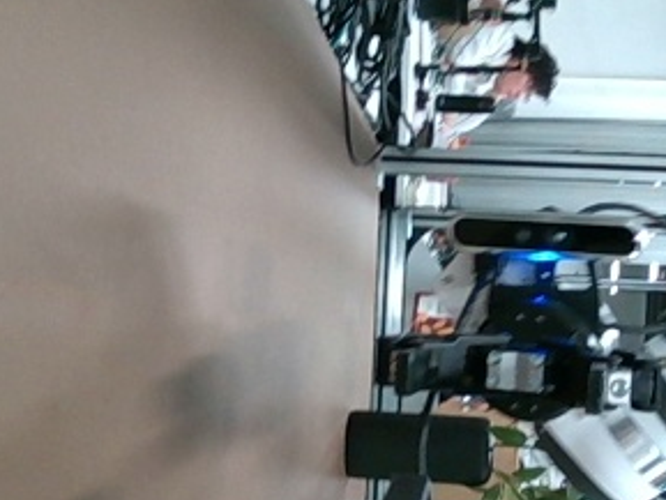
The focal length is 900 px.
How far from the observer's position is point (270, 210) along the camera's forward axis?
748 mm

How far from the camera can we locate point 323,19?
97.4cm

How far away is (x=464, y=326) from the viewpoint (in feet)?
1.889

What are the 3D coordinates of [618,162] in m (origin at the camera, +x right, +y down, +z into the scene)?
(0.458, -0.140, 1.414)

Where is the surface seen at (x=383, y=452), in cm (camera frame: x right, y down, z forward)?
(7.0, 27.9, 121.1)

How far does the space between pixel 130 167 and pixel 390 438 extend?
0.840 meters

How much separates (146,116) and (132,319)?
0.104m

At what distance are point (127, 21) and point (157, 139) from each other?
6.5 cm

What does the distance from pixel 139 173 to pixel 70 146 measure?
3.02 inches

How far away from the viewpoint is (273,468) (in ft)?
2.524

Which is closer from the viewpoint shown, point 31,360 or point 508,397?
point 31,360

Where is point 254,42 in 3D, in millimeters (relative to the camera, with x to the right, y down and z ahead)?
(-56, -152, 677)

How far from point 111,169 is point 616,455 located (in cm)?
39.4

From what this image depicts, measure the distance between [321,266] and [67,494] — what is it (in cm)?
63.1

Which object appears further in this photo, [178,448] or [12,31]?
[178,448]

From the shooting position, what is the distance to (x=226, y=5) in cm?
60.6

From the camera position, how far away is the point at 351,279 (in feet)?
4.070

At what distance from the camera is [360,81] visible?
124.8cm

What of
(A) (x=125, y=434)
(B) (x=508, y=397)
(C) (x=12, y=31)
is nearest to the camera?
(C) (x=12, y=31)

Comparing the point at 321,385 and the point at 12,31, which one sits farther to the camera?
the point at 321,385

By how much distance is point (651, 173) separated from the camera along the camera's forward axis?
4.595 feet

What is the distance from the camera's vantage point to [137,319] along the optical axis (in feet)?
1.514

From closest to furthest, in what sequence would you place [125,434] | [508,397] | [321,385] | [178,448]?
[125,434]
[178,448]
[508,397]
[321,385]
